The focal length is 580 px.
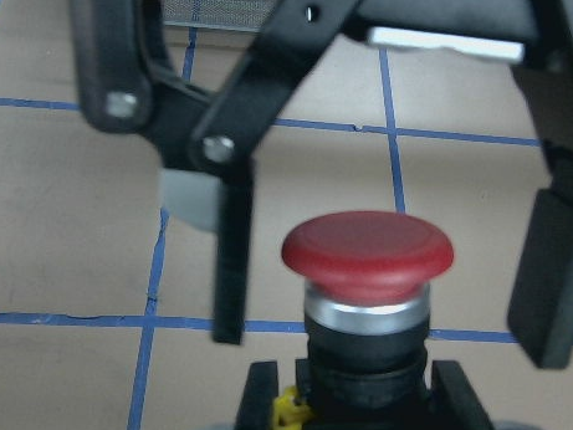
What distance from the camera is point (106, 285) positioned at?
0.531m

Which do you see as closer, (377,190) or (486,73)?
(377,190)

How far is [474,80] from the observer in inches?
28.24

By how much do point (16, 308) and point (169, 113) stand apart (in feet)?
1.491

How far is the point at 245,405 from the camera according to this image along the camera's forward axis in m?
0.137

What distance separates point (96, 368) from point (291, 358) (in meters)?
0.164

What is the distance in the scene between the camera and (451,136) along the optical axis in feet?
2.186

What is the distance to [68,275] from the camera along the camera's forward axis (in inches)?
20.96

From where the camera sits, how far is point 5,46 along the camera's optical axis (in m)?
0.665

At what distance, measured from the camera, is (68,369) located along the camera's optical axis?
0.491 meters

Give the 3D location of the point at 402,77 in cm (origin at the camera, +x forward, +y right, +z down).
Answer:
(70.7, 14.4, -17.1)

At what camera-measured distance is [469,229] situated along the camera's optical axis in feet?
1.973

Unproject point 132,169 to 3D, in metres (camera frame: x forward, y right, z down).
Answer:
(0.597, -0.158, -0.047)

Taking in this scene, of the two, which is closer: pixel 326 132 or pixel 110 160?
pixel 110 160

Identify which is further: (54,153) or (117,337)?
(54,153)

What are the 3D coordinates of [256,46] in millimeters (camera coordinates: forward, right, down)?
(111, -6, -33)

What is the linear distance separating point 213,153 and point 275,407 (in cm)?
6.6

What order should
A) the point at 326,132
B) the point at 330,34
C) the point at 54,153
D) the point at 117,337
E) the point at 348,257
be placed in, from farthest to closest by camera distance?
the point at 326,132 → the point at 54,153 → the point at 117,337 → the point at 348,257 → the point at 330,34

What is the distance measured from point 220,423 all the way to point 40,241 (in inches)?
9.30

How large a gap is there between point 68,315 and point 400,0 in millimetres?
475

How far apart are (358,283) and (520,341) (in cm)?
6.3

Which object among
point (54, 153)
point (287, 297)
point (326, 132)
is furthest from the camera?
point (326, 132)

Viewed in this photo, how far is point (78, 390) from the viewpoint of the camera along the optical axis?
483 mm
